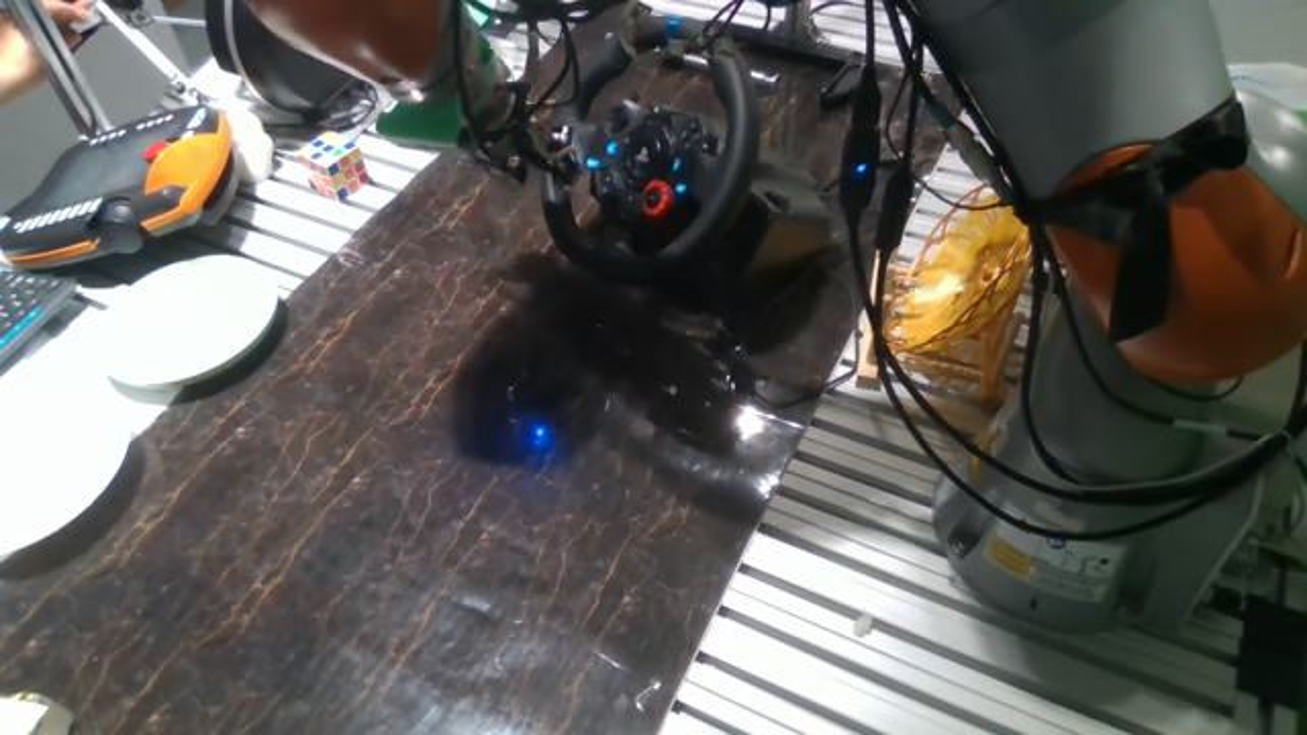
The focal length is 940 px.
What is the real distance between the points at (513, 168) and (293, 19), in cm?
38.2
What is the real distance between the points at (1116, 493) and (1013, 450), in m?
0.075
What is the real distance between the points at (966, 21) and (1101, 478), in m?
0.345
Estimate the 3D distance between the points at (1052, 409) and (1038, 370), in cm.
3.2
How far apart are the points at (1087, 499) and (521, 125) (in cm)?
57.6
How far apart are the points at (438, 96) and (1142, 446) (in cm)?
59.2
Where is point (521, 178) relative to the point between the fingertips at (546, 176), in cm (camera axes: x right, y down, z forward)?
-2.7, 0.2, 0.3
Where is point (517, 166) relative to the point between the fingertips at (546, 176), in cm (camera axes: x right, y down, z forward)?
-3.0, -0.9, -1.0
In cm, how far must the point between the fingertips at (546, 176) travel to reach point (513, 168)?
3.7
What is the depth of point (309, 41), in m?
0.654
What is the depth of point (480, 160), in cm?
97.9
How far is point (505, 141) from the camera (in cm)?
87.3
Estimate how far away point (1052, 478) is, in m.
0.671
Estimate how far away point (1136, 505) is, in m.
0.649
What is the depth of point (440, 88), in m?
0.756
